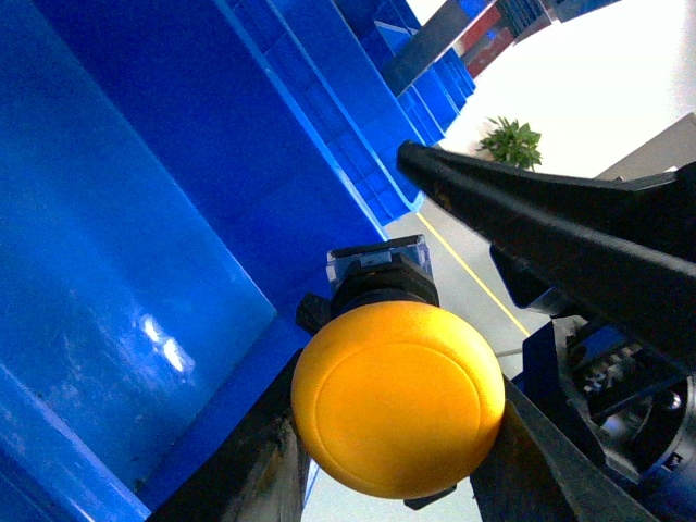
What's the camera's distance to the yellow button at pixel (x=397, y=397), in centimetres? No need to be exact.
7 cm.
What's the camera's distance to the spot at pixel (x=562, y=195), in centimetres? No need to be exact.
12 cm.
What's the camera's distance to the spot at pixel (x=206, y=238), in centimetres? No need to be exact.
45 cm.
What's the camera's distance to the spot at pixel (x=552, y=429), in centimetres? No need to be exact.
8 cm.
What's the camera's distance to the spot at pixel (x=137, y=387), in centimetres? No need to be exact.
34 cm.
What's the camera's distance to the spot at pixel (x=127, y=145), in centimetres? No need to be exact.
42 cm.
